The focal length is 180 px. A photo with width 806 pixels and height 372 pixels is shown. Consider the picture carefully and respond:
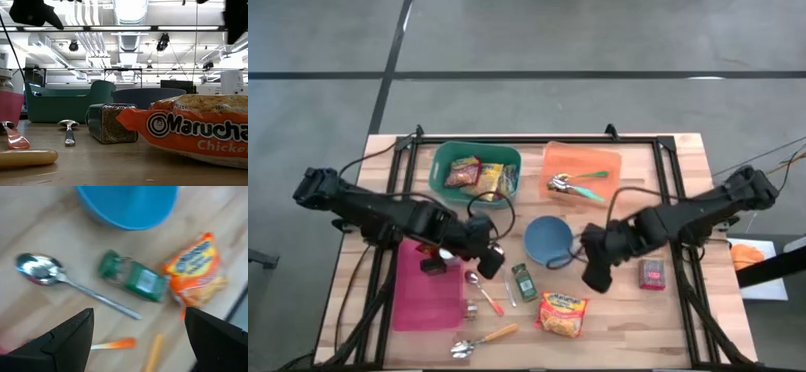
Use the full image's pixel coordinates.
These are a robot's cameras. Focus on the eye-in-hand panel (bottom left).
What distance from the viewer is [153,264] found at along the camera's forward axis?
326 mm

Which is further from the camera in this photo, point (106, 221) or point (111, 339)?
point (111, 339)

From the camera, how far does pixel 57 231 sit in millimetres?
259

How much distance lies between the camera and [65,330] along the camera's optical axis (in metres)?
0.075

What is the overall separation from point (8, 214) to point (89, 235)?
0.352 feet

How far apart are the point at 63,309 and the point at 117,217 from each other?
0.526 feet

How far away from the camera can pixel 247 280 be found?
440mm

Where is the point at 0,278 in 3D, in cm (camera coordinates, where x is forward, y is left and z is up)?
(23.0, 15.5, 0.1)

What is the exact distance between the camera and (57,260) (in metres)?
0.258

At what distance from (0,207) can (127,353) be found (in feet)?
0.907

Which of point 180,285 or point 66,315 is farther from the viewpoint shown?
point 180,285

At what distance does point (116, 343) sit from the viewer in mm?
289

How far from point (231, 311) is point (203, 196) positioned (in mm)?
257

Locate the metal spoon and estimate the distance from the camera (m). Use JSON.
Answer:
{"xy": [56, 278], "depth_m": 0.252}

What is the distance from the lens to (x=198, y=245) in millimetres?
335

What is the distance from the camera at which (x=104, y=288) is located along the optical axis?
0.288m

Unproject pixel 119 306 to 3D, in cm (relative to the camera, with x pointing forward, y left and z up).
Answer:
(29.6, 0.7, -4.4)
